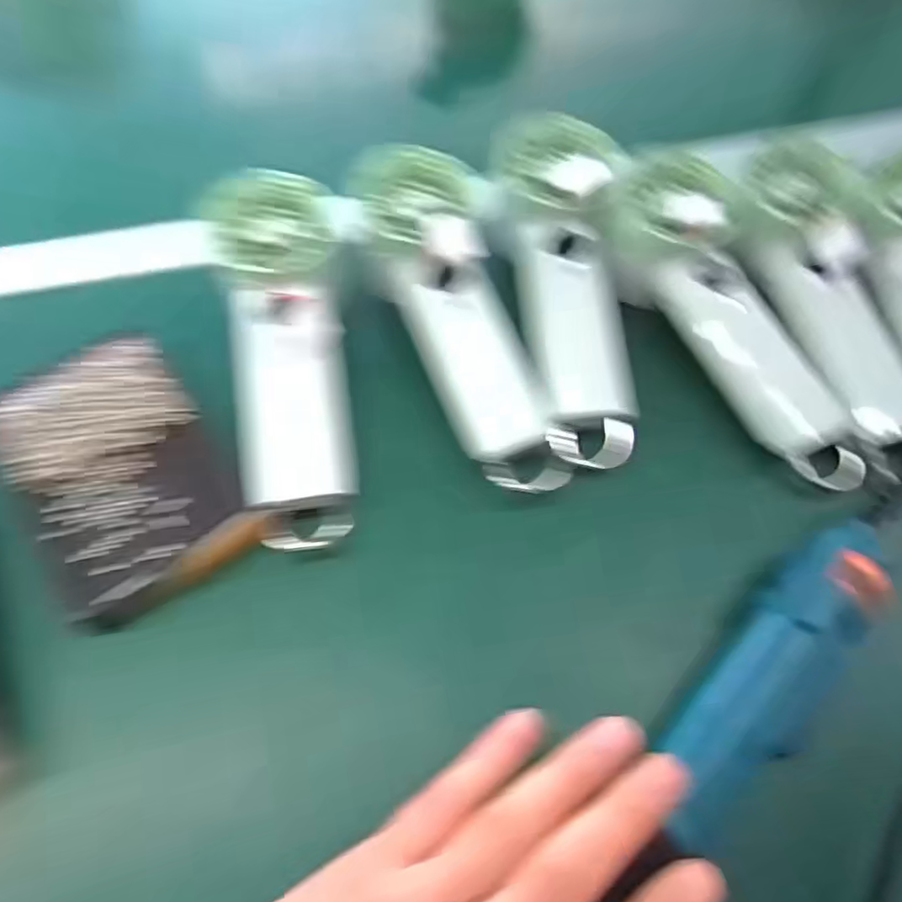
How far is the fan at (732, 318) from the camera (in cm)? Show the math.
Edges: (647, 150), (819, 489)
Real size: about 20.1 cm
Size in the image = sqrt((819 - 647)^2 + (489 - 150)^2) = 380 px
Focal length: about 630 px
Distance = focal length * real size / size in the image = 630 * 20.1 / 380 = 33.3 cm
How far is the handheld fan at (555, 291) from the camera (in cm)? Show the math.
Edges: (553, 112), (574, 467)
Real size: about 18.9 cm
Size in the image = sqrt((574 - 553)^2 + (467 - 112)^2) = 356 px
Distance = focal length * real size / size in the image = 630 * 18.9 / 356 = 33.4 cm
